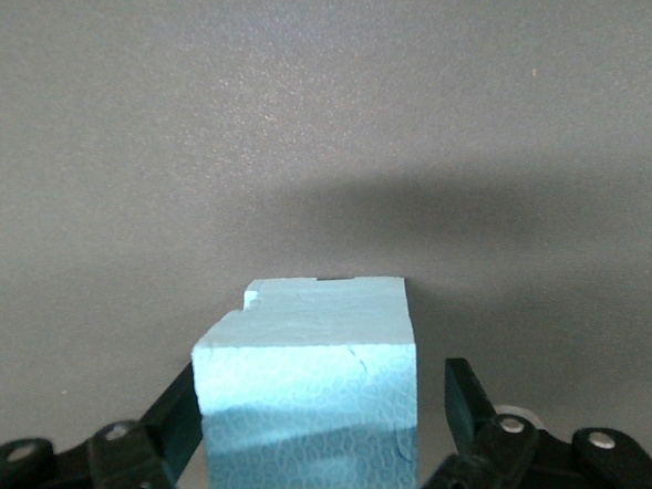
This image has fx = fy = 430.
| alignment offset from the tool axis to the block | 0.3 cm to the left, 3.0 cm up |
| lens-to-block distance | 10.9 cm |
